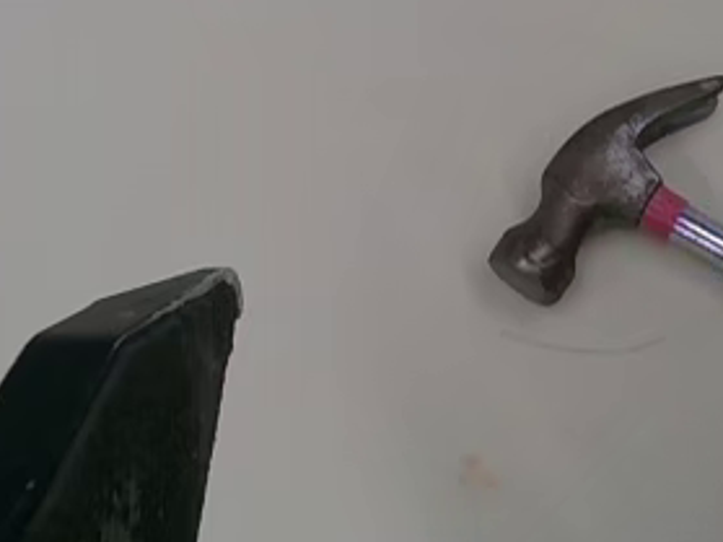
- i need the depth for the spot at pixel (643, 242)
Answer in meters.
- 0.247 m.
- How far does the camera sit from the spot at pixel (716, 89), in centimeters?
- 24.5 cm.
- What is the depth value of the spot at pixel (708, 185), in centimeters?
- 24.8 cm.
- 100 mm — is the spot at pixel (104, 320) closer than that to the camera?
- Yes.
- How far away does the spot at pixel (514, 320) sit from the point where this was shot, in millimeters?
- 248 mm.
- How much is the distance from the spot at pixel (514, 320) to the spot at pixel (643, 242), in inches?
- 1.5 in.
